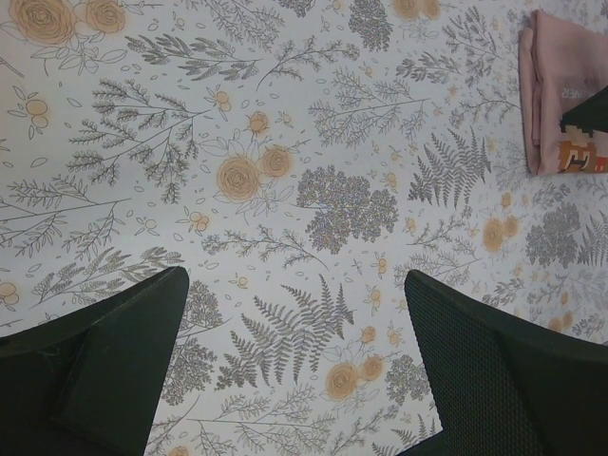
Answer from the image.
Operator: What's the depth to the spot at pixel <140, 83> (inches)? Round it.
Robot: 12 in
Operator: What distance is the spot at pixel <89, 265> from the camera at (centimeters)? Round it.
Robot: 28 cm
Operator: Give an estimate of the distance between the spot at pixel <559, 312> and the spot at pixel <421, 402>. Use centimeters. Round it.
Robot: 31 cm
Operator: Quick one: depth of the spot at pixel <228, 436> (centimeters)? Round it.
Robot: 34 cm
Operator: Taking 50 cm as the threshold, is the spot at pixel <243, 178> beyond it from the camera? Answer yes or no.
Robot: no
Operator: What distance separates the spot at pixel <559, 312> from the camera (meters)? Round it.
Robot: 0.59 m
